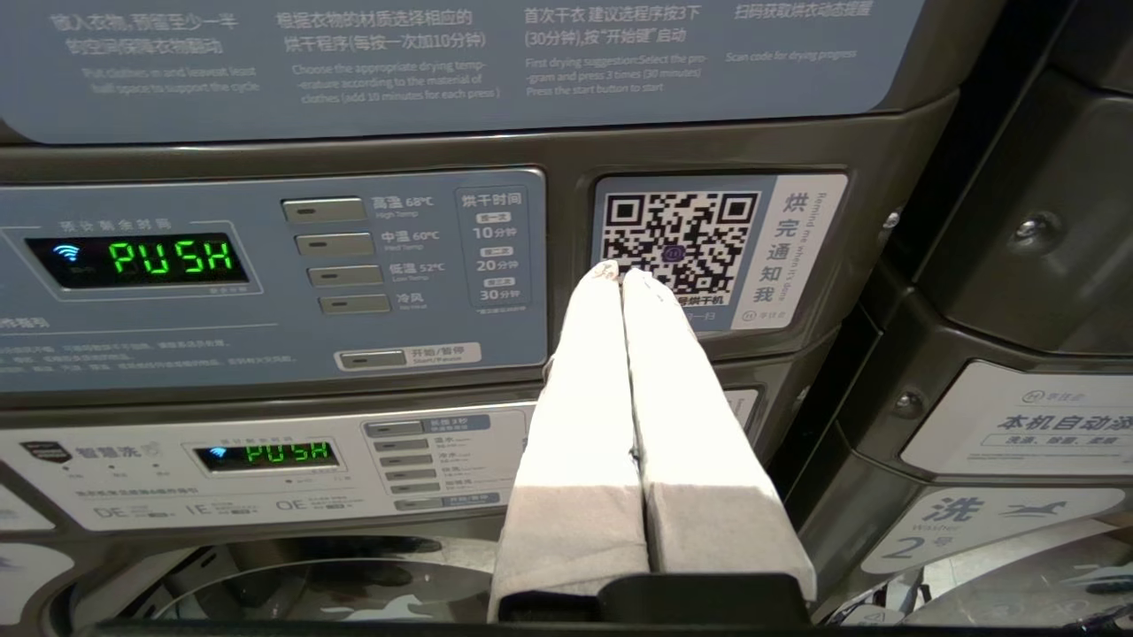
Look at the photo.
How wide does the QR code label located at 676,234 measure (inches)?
3.8 inches
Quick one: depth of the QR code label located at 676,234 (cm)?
23.3 centimeters
